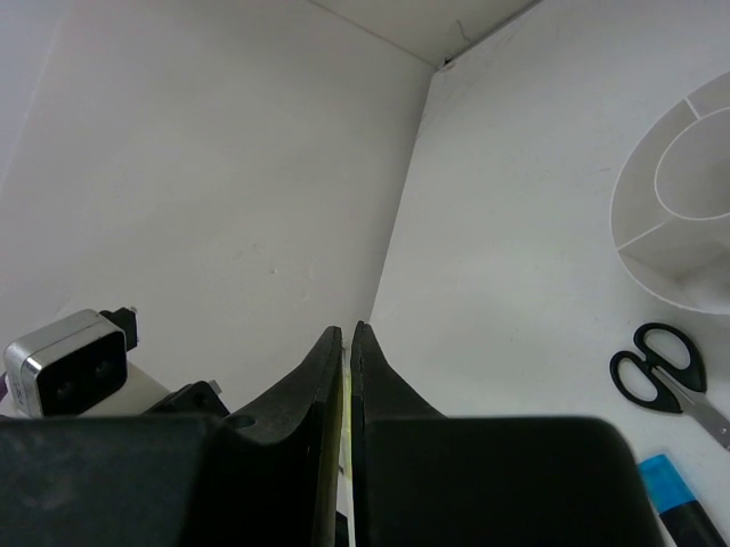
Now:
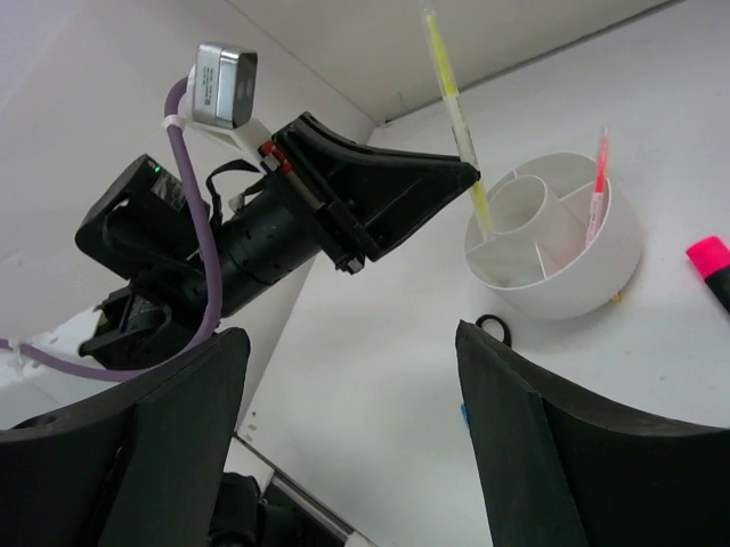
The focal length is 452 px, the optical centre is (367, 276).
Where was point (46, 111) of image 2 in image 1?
[61, 142]
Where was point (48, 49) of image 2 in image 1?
[47, 70]
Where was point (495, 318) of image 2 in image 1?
[670, 329]
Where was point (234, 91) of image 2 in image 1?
moved
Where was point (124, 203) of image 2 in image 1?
moved
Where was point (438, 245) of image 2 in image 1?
[549, 219]
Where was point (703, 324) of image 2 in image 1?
out of view
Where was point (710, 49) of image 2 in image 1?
out of view
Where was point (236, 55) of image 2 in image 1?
moved
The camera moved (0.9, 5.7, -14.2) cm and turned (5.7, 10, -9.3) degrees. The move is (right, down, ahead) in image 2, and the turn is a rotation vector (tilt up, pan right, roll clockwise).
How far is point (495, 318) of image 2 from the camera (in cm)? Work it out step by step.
Match in image 1: (670, 329)
Lens distortion: small
Without the rotation = (670, 329) rotated by (-5.7, -10, 9.3) degrees = (557, 407)
Disparity in y = 407 - 318 = 89 px
Pixels from centre = 407 - 276 = 131 px
Depth = (focal length * move down - pixels from centre * move ahead) / disparity = (452 * 5.7 - 131 * (-14.2)) / 89 = (2576.4 - (-1860.2)) / 89 = 4436.6 / 89 = 49.8 cm
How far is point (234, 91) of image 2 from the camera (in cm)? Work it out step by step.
Match in image 1: it moved, so can't triangulate
Depth ≈ 24.3 cm
